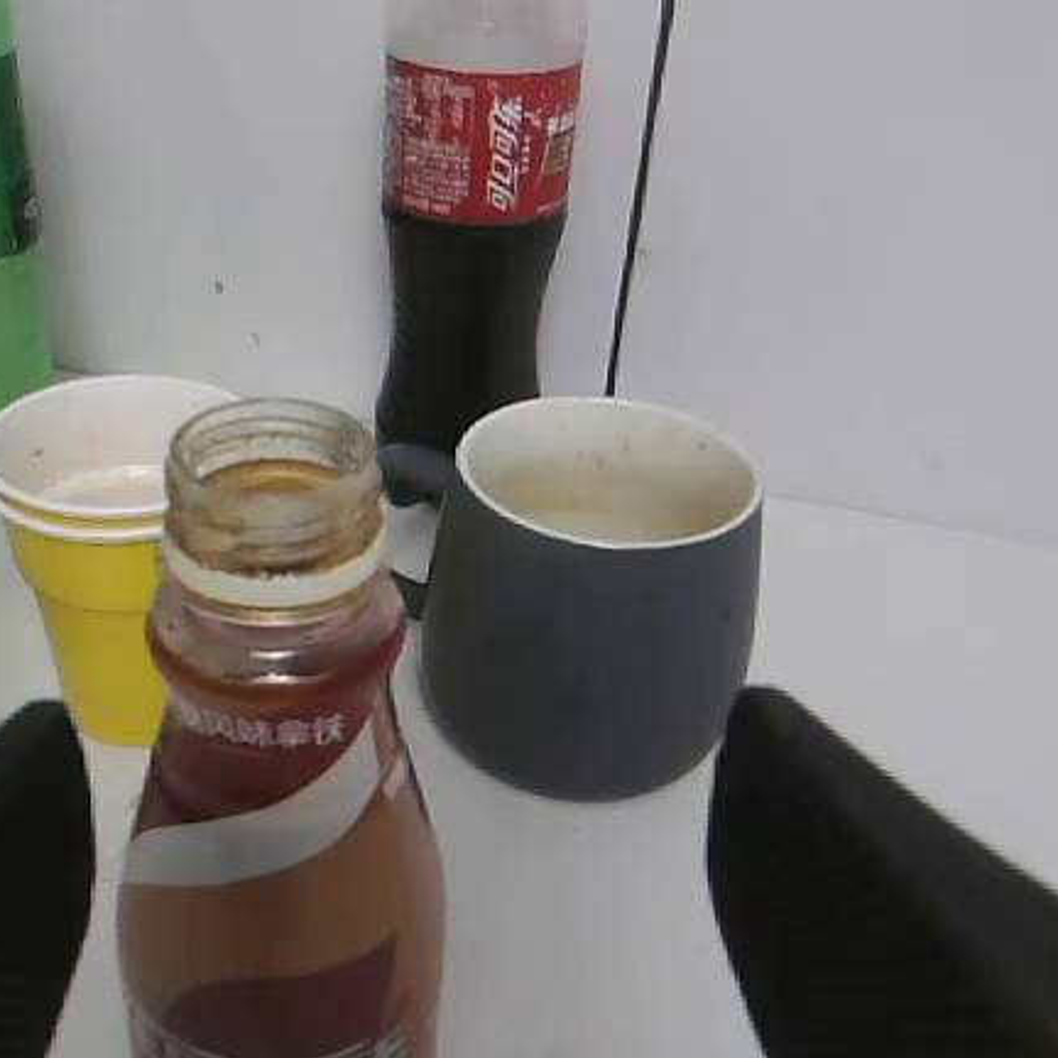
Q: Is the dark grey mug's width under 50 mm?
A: no
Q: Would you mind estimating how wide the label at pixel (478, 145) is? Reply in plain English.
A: Close to 55 mm.
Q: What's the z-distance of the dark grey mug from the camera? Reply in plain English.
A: Approximately 276 mm.
